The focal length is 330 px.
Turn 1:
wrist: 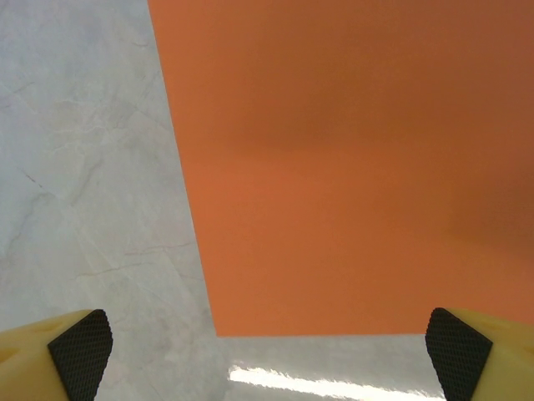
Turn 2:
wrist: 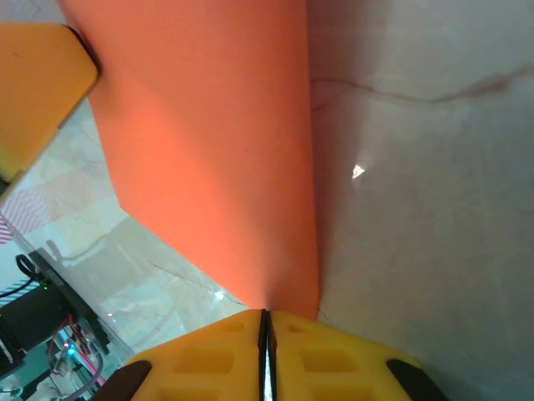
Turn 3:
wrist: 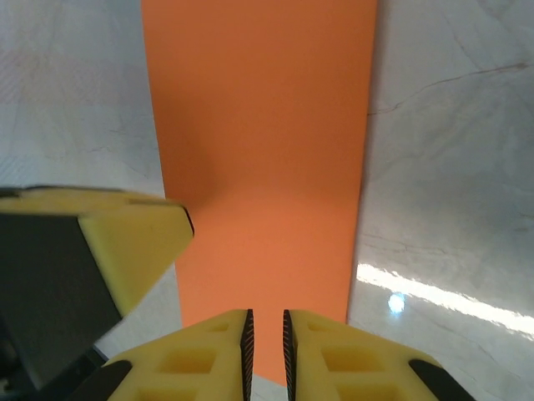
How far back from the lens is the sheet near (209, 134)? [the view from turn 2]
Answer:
Close to 72 mm.
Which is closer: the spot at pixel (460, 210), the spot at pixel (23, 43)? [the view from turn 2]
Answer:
The spot at pixel (460, 210).
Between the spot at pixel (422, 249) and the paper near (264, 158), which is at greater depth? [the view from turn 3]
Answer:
The paper near (264, 158) is the farther one.
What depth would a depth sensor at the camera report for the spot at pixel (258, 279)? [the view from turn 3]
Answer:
171 mm or so.
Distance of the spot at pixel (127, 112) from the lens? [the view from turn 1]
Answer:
Depth: 177 mm.
